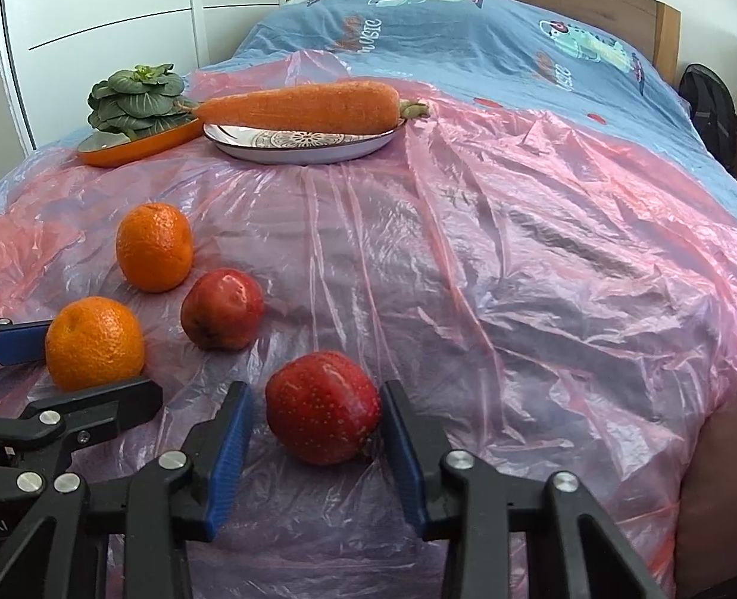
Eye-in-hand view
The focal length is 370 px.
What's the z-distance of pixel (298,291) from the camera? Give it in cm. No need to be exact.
15 cm
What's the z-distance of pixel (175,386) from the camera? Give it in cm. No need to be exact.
12 cm
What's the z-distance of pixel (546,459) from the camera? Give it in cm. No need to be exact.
10 cm
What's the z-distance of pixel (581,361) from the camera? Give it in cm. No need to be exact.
12 cm
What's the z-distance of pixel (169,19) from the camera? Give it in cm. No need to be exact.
80 cm
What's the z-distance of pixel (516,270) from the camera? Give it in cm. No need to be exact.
15 cm
